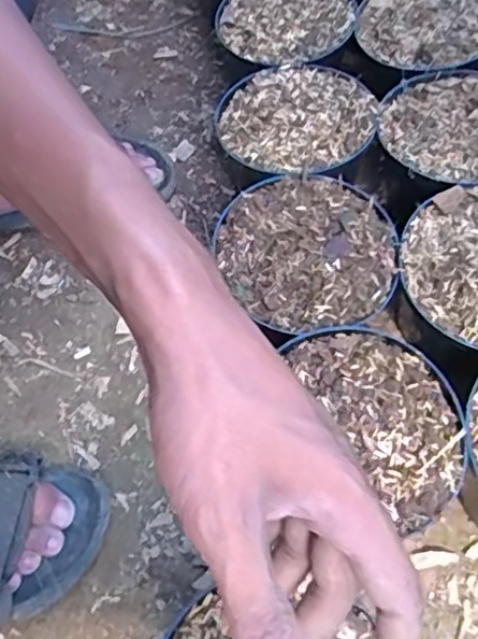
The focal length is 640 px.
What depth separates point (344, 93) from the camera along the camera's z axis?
58.9 centimetres

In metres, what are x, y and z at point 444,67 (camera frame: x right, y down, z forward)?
(0.200, -0.246, 0.601)

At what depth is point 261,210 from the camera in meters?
0.519

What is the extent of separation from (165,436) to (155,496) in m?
0.334

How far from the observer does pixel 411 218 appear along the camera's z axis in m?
0.514

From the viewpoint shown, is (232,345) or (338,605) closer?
(232,345)

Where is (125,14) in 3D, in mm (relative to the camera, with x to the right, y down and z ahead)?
(-153, -411, 825)

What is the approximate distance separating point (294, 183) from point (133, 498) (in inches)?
11.52

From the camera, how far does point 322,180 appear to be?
53.4 centimetres

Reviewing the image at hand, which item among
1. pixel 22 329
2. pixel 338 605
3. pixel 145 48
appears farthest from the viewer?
pixel 145 48

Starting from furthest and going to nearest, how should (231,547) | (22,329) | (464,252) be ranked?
1. (22,329)
2. (464,252)
3. (231,547)

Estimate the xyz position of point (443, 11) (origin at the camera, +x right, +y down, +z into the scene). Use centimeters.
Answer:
(20.9, -31.6, 62.8)

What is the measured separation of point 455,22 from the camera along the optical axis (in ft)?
2.023

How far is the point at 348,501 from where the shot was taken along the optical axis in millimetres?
230

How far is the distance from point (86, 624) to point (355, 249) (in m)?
0.345

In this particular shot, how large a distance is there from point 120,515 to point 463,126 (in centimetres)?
45.0

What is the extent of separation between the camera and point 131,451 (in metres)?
0.555

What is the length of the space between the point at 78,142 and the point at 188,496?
0.446ft

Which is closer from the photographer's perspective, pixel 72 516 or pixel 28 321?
pixel 72 516

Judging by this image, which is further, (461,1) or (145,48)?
(145,48)

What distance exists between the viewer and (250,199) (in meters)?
0.524

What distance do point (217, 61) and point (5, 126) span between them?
57.3 centimetres

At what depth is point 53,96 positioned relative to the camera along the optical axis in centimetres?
24.6
